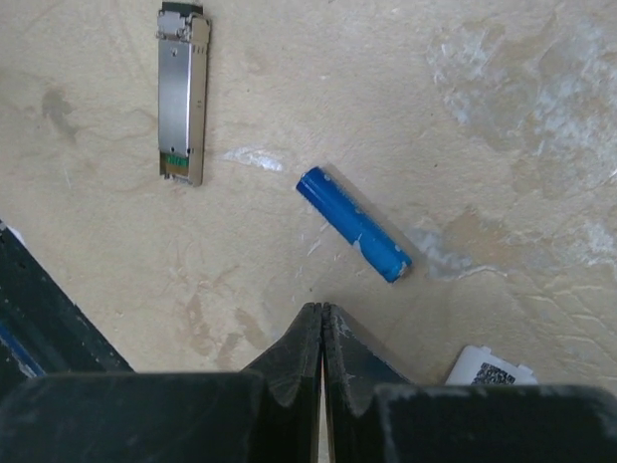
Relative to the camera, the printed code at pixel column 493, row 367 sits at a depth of 0.13 m.
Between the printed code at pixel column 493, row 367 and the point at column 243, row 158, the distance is 0.11 m.
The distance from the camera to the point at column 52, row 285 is 0.21 m.
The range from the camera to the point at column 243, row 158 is 0.15 m.
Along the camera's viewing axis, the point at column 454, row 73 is 0.12 m out.
